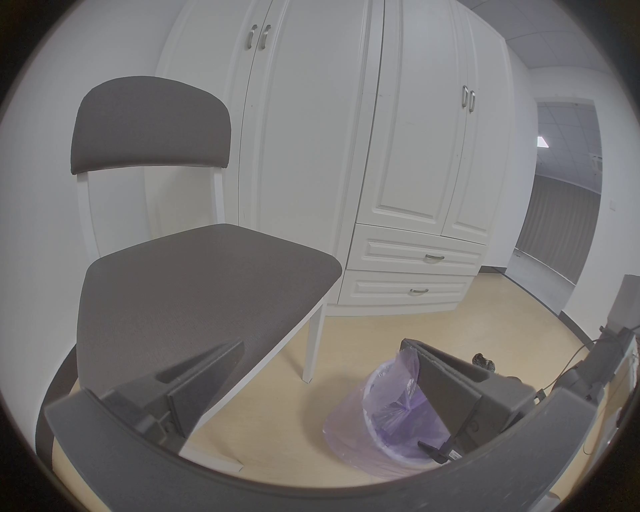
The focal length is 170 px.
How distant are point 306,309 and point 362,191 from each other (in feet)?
1.544

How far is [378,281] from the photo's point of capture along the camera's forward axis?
0.712 m

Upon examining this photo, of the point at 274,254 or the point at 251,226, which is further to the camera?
the point at 251,226

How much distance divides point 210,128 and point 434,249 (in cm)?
88.3

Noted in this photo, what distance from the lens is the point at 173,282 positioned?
0.571ft

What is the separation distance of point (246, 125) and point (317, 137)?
8.64 inches

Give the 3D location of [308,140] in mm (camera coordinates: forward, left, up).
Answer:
(462, 36, 352)

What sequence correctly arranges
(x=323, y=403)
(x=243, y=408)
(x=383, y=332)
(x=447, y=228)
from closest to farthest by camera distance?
1. (x=243, y=408)
2. (x=323, y=403)
3. (x=447, y=228)
4. (x=383, y=332)

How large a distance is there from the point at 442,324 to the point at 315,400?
76.4 centimetres

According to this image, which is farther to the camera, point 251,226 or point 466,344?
point 466,344

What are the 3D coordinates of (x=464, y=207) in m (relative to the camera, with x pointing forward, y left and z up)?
(0.602, -0.634, 0.214)

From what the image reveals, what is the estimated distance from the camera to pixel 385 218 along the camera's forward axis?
591mm

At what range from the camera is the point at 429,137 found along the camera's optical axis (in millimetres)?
476

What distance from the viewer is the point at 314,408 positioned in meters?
0.404

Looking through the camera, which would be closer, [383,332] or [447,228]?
[447,228]

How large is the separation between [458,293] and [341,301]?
0.705 m

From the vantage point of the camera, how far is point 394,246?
63.9 cm

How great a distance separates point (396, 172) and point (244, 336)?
0.624 m

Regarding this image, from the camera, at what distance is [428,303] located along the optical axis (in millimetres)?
822

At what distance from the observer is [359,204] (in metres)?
0.563

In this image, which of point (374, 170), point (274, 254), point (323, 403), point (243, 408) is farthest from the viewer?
point (374, 170)

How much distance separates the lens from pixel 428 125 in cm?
45.6

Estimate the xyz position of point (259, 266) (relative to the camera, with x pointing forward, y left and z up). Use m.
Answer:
(0.246, 0.089, -0.014)
